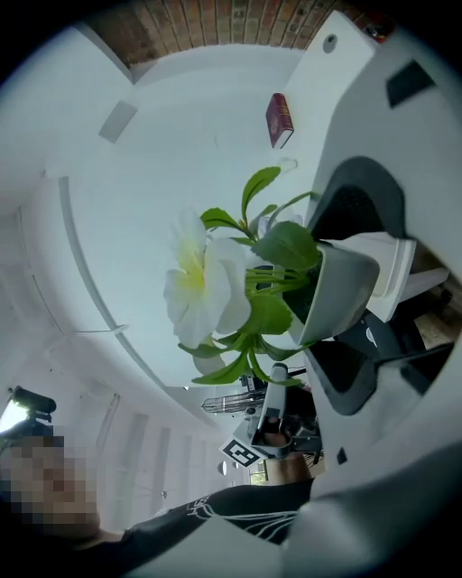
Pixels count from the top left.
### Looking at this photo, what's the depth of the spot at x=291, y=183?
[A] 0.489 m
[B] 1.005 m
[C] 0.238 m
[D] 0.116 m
[A] 0.489 m

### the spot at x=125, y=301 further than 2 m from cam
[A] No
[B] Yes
[A] No

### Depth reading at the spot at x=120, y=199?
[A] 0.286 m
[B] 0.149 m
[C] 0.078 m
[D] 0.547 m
[D] 0.547 m

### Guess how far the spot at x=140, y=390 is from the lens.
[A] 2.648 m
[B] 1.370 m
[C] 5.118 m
[B] 1.370 m

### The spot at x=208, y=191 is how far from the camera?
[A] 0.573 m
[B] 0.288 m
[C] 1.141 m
[A] 0.573 m

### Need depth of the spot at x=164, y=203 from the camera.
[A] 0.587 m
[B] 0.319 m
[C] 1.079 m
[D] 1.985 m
[A] 0.587 m

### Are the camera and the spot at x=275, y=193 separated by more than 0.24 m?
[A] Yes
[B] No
[A] Yes

